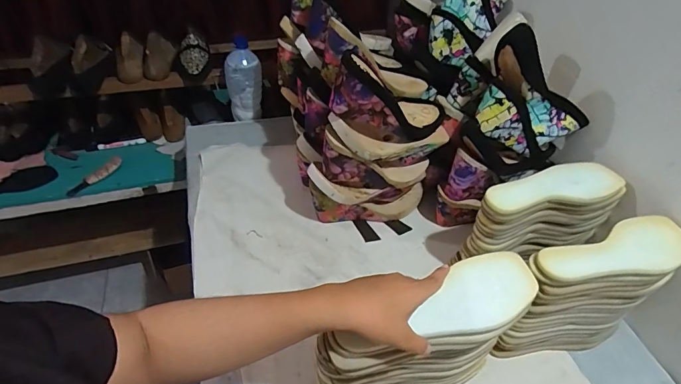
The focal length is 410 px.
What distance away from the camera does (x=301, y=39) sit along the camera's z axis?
28.29 inches

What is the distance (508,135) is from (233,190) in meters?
0.524

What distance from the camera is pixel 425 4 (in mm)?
785

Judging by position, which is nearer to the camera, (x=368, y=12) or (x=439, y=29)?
(x=439, y=29)

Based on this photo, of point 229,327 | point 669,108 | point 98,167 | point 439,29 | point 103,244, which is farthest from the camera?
point 103,244

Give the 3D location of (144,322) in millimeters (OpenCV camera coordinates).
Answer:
(-177, 118, 369)

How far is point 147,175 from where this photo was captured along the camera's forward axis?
103.0 centimetres

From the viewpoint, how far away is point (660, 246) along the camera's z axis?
0.548 meters

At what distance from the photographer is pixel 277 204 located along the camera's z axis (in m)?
0.801

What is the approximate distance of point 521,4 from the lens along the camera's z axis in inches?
33.22

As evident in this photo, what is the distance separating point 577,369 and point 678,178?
313 millimetres

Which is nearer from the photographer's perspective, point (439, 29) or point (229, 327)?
point (229, 327)

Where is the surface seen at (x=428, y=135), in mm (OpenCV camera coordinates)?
(150, -95, 694)

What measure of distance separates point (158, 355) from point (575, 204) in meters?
0.597

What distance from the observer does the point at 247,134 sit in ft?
3.136

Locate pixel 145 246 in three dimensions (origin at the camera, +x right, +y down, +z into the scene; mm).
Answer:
(-653, 181, 1367)

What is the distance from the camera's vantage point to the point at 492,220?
0.603 m

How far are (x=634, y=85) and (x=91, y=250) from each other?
56.94 inches

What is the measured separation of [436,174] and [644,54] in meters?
0.374

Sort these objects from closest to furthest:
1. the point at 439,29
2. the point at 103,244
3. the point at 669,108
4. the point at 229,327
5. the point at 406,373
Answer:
the point at 229,327
the point at 406,373
the point at 669,108
the point at 439,29
the point at 103,244

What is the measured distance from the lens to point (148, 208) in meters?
1.442

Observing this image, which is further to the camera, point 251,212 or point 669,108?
point 251,212

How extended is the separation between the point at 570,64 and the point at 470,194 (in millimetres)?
287
